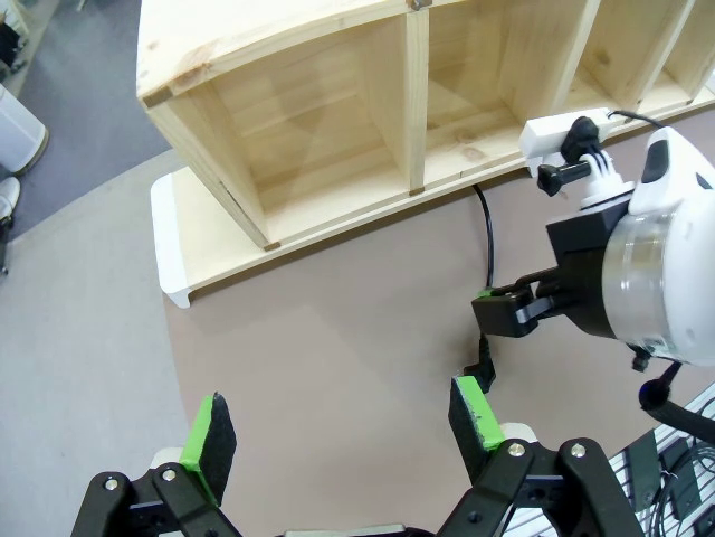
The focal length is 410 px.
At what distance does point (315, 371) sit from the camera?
499 mm

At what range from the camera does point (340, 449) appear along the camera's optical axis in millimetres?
464

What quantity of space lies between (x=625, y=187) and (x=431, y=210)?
1.148 ft

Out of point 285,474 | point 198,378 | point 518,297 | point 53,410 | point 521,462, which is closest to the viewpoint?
point 521,462

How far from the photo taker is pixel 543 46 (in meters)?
0.376

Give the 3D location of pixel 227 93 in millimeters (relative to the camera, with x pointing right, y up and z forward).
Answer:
(-168, 234, 471)

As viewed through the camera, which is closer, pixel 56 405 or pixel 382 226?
pixel 382 226

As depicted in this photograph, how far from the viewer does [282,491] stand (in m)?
0.452

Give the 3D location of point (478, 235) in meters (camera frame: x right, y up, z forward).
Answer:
(0.164, 0.053, 0.530)

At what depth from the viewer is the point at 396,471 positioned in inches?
17.61

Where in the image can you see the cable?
[489, 256]

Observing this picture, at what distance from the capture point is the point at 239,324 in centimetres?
53.0

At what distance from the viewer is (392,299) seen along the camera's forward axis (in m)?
0.517

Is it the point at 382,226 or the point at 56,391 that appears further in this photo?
the point at 56,391

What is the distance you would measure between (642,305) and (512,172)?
43.7 centimetres

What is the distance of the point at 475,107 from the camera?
0.517 m

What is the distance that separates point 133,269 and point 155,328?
0.297m

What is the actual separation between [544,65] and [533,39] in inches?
1.39
